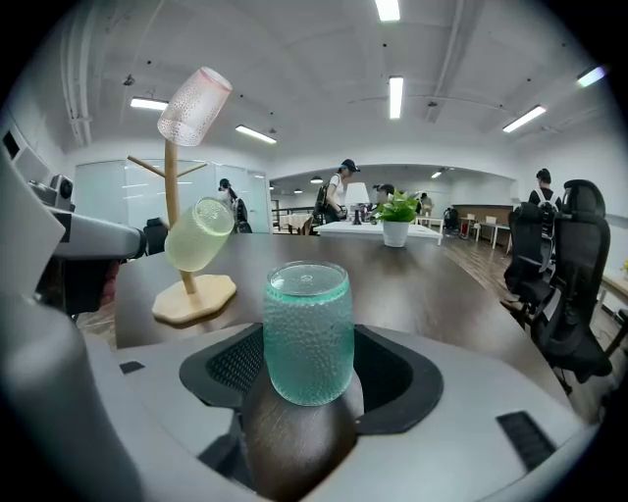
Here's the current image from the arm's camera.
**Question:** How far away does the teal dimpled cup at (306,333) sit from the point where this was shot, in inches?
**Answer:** 2.8 in

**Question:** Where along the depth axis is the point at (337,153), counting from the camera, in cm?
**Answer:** 385.6 cm

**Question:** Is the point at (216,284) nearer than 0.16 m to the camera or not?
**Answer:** no

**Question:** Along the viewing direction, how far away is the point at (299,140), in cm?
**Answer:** 408.1 cm

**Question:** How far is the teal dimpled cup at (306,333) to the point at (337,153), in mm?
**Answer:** 4854 mm

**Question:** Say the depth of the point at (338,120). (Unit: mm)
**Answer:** 3335 mm

